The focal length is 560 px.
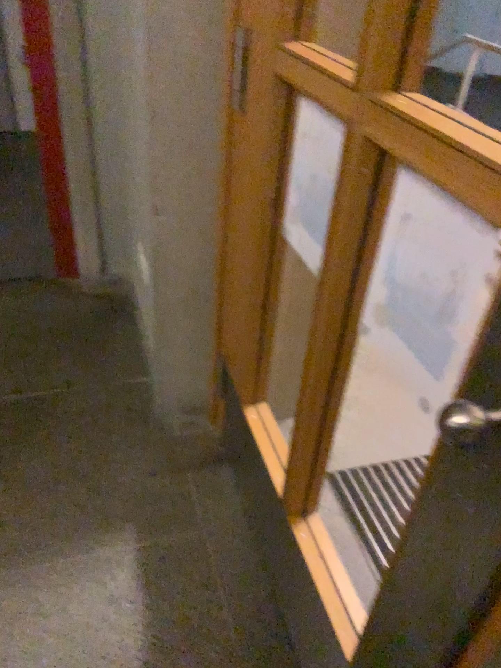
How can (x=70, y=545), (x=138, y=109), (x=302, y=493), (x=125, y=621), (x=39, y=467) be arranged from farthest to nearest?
(x=138, y=109) → (x=39, y=467) → (x=70, y=545) → (x=125, y=621) → (x=302, y=493)

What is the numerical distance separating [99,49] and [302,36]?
1319 mm

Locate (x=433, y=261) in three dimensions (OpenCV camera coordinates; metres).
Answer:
(0.23, -0.08, 0.71)

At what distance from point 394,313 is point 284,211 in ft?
1.51

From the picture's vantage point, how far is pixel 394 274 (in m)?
0.80

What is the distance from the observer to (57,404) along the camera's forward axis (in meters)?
1.95

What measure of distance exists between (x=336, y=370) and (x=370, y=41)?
55 cm

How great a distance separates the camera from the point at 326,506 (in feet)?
5.54

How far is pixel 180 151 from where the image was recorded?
1396 millimetres

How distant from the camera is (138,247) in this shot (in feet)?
7.04

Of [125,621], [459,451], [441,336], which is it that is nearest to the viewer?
[459,451]

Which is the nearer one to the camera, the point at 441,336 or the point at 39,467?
the point at 441,336

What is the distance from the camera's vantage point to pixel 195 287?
5.43ft

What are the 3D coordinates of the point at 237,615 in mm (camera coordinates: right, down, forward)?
(-30, 717, 1388)

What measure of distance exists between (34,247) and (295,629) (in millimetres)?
2228

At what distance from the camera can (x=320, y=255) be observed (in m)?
0.98

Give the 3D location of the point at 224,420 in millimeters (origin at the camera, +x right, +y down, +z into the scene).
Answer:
(-77, 286, 1717)

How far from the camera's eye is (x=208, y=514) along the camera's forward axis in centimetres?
163

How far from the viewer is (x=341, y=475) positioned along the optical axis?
1.77 meters

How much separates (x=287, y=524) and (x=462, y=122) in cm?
97

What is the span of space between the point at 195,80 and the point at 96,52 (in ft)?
3.19

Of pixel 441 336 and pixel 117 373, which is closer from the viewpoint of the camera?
pixel 441 336

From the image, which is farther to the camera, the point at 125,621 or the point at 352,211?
the point at 125,621
